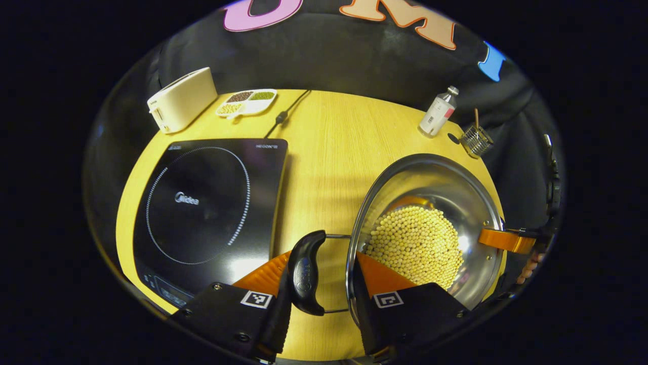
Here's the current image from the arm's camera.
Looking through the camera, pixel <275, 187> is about 19.1 centimetres away.
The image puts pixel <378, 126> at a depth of 35.4 centimetres.
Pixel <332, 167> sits 27.3 centimetres from the camera.
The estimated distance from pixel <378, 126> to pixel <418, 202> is 23.8 centimetres.
